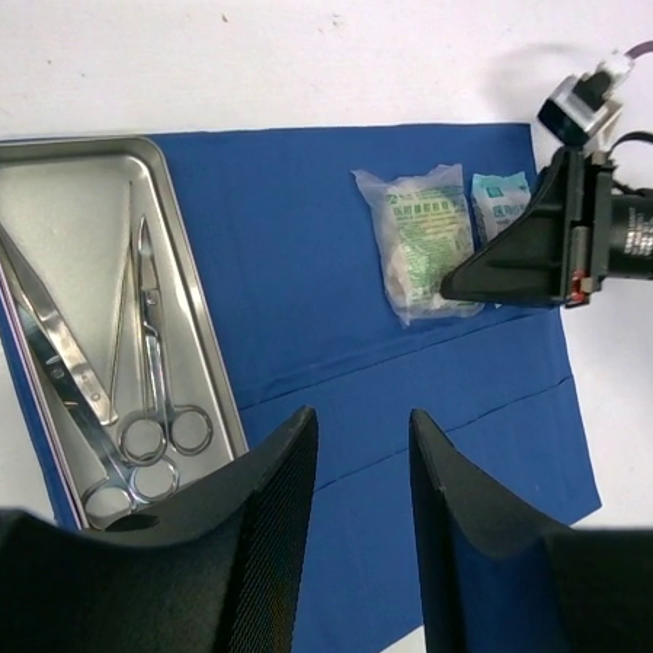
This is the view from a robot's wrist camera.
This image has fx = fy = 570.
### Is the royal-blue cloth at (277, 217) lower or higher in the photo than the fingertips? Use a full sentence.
The royal-blue cloth at (277, 217) is higher in the photo.

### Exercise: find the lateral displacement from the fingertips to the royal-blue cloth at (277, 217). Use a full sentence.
Lining my fingers up with the royal-blue cloth at (277, 217) takes a sideways move of 65mm left.

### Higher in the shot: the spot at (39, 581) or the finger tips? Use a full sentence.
In the shot, the finger tips appear higher than the spot at (39, 581).

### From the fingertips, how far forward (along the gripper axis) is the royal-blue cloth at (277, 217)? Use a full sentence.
Measured along the approach axis, the fingertips are short of the royal-blue cloth at (277, 217) by 215mm.

